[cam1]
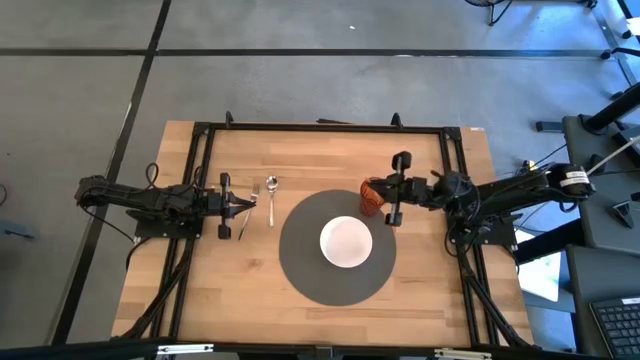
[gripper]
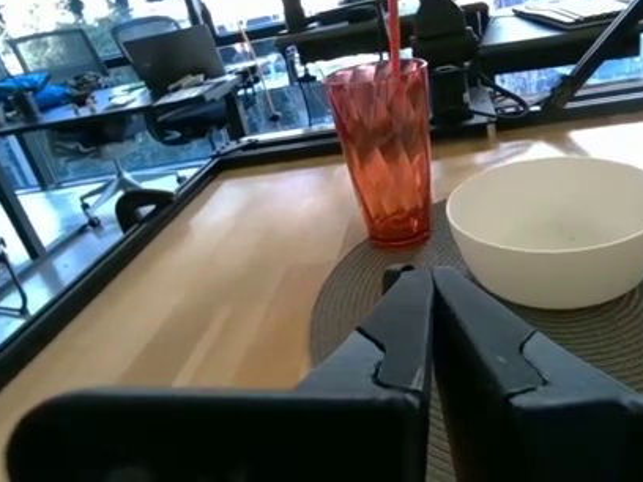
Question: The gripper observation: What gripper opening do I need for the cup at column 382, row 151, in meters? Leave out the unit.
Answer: 0.074

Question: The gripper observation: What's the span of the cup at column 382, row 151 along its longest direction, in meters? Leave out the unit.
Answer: 0.168

